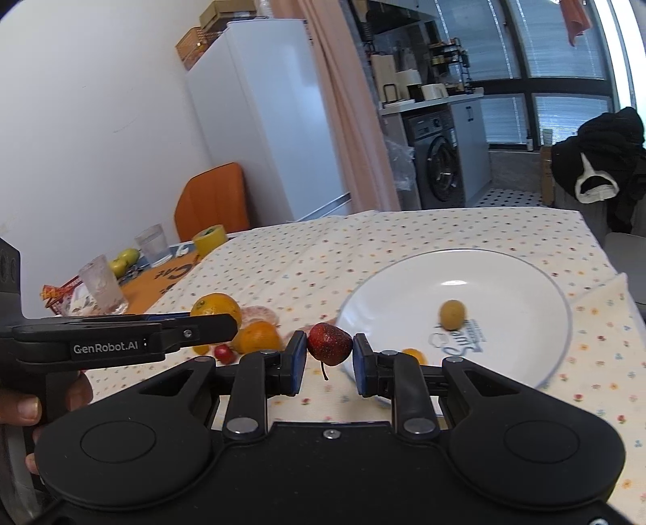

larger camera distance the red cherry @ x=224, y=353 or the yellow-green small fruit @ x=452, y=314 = red cherry
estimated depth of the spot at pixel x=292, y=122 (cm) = 106.9
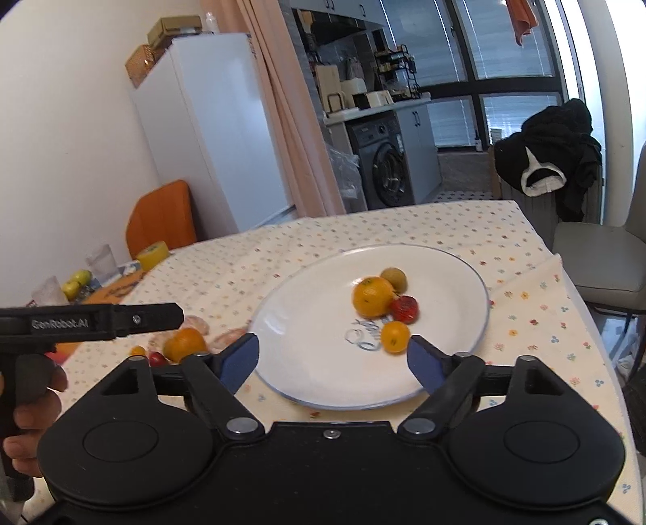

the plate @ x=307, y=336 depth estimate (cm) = 28.0
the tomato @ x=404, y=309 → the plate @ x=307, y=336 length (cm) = 9.5
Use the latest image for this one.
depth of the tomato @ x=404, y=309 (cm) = 25.1
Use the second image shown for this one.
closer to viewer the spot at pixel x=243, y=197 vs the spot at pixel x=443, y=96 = spot at pixel x=243, y=197
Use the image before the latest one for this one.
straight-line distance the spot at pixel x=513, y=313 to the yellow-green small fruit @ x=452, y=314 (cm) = 6.2
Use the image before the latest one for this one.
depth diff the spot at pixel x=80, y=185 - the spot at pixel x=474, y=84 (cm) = -116.8
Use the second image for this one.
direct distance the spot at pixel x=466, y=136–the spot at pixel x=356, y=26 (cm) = 136.4
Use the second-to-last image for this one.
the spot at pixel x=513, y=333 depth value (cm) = 22.8
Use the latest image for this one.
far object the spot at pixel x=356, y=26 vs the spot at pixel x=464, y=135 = spot at pixel x=464, y=135
